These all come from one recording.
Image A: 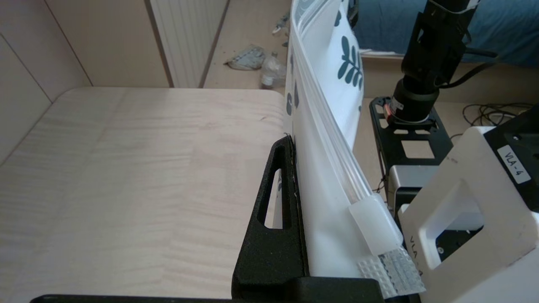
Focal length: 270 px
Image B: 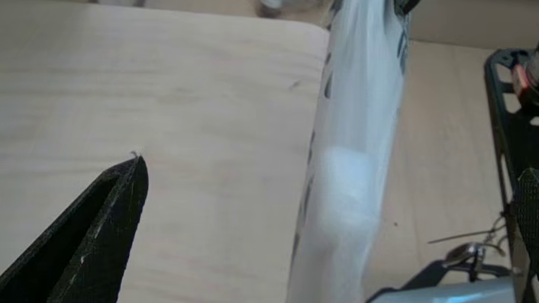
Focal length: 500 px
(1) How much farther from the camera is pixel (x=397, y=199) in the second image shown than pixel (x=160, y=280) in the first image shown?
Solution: 87.7 centimetres
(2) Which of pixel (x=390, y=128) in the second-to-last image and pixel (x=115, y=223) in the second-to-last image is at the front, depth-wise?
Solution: pixel (x=115, y=223) in the second-to-last image
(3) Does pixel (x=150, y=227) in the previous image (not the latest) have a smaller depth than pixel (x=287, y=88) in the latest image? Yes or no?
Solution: yes
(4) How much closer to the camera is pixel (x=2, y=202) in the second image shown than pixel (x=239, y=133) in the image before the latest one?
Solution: 10.6 centimetres
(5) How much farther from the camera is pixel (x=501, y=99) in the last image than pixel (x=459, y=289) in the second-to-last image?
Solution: 26.8 centimetres
